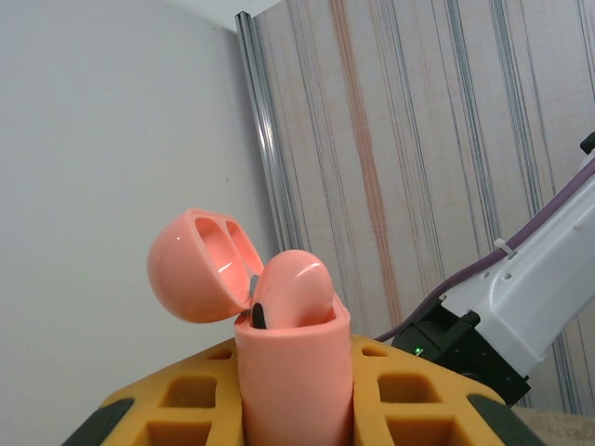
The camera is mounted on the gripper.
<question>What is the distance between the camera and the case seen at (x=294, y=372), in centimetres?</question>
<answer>5.6 cm</answer>
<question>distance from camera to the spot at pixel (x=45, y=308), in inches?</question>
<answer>21.6 in</answer>
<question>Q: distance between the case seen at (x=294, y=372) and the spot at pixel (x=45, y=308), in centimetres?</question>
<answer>63.3 cm</answer>
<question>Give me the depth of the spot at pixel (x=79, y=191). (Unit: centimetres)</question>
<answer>60.9 cm</answer>
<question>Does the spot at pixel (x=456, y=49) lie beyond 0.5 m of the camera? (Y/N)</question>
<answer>Y</answer>
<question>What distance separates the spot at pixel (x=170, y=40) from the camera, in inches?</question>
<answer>31.7 in</answer>
